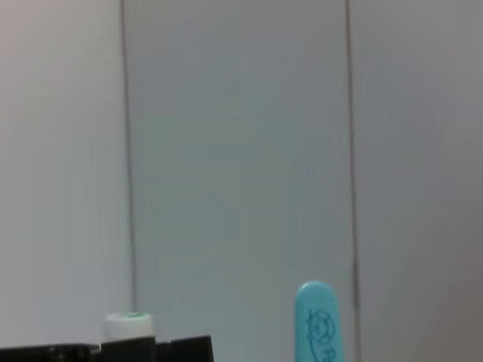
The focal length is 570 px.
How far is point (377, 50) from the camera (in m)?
0.534
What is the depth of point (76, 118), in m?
0.845
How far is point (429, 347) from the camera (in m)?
0.496
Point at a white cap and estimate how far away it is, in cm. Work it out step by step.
Position in the image: (130, 325)
Endpoints: (104, 328), (152, 323)
Span in the image = sqrt((152 - 104)**2 + (328 - 323)**2) = 48 px
True span ~ 3.1 cm
Distance = focal length * true span / span in the image = 570 * 3.1 / 48 = 36.8 cm
